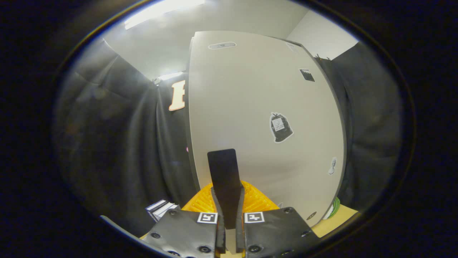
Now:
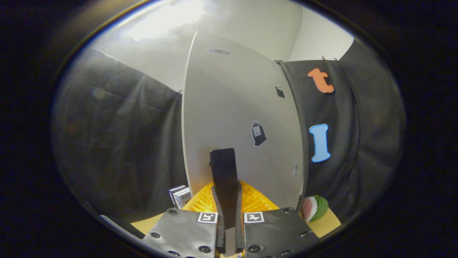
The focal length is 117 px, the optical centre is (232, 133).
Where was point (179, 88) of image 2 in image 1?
[154, 77]
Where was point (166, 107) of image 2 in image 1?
[136, 98]
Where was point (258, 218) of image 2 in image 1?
on the gripper
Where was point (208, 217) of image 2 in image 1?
on the gripper
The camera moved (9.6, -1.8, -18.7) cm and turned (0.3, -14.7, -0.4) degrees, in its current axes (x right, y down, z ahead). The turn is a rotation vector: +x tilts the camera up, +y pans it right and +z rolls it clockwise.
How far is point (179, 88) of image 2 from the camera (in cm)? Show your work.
Same point in image 1: (154, 77)
Lens distortion: too large to triangulate
Depth ≈ 116.0 cm
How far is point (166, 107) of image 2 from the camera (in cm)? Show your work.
Same point in image 1: (136, 98)
Lens distortion: too large to triangulate
Depth ≈ 93.0 cm
